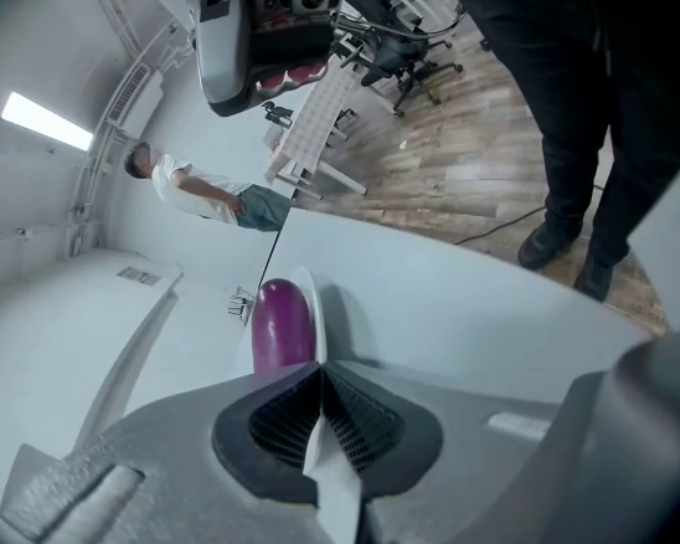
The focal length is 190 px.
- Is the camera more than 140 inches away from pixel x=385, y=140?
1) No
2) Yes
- 1
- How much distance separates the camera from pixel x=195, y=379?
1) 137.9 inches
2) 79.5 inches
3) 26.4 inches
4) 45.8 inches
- 4
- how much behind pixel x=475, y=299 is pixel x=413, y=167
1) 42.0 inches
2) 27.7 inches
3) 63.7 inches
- 1
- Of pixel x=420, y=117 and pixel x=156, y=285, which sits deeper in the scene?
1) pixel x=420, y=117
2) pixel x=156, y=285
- 2
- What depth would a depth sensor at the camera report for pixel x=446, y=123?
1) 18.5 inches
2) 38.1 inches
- 2
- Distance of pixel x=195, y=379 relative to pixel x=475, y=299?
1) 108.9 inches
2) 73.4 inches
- 2
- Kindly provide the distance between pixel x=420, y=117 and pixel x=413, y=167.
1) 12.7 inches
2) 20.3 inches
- 2
